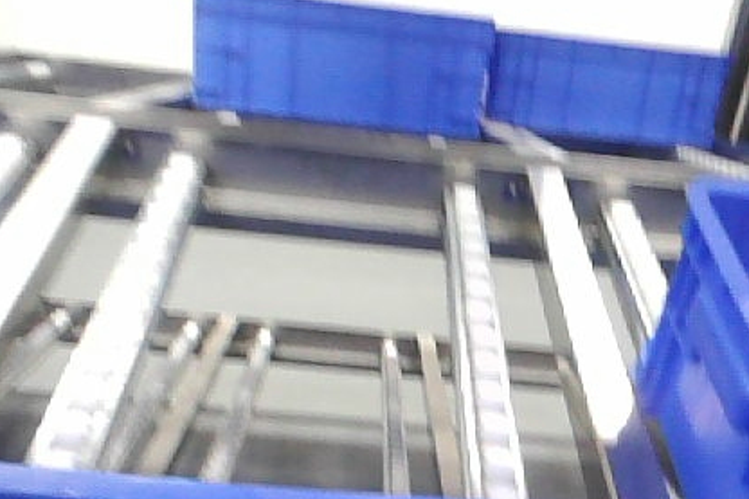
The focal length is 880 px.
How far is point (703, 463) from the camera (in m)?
0.556
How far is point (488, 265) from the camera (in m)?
0.859
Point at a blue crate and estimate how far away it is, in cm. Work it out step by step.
Position in the image: (292, 58)
Opposite edges: (195, 45), (484, 81)
Size in pixels = √((484 - 195)² + (81 - 45)²) = 291 px
Real size ≈ 41.6 cm
Depth = focal length · real size / size in pixels = 880 · 41.6 / 291 = 125.8 cm
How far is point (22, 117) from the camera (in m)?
0.933
